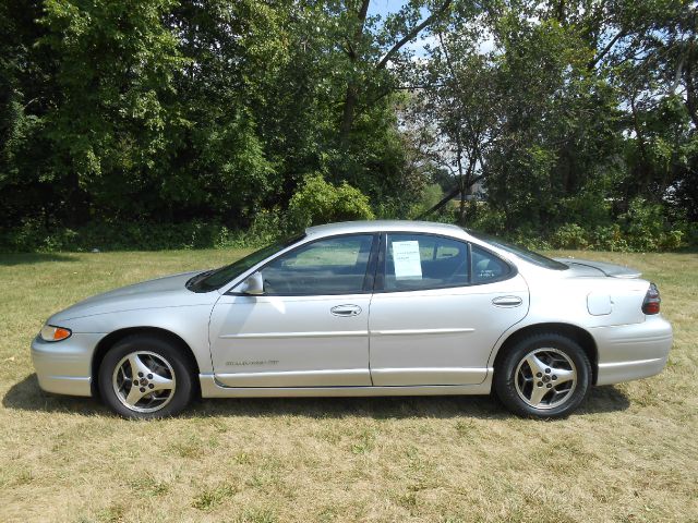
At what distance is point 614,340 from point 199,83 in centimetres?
1459

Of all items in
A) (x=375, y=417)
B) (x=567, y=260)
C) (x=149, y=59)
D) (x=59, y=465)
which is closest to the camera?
(x=59, y=465)

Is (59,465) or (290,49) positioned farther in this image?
(290,49)

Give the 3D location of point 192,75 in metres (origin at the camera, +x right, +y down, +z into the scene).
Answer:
(-4.50, -5.35, 15.78)

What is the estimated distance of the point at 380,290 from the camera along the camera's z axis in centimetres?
402

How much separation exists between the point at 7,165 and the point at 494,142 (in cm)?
1362

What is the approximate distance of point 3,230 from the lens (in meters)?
15.3

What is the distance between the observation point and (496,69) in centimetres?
1595

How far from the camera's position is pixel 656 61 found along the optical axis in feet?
53.0

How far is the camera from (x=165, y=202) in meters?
16.3

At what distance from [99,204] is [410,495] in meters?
15.6

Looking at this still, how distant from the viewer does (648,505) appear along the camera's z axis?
3018mm

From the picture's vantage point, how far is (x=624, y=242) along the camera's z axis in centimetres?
1521

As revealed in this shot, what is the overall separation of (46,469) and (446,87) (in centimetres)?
1549

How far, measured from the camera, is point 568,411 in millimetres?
4051

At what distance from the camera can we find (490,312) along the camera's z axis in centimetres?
396

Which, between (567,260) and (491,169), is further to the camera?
(491,169)

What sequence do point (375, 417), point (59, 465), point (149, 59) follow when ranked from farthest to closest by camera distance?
point (149, 59)
point (375, 417)
point (59, 465)

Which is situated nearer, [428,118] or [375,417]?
[375,417]

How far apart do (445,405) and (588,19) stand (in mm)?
17204

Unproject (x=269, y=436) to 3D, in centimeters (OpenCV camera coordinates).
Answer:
(-55, 122, 381)

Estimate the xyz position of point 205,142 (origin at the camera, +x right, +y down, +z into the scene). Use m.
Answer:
(-3.92, -3.27, 15.02)

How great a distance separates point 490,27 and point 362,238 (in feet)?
51.1
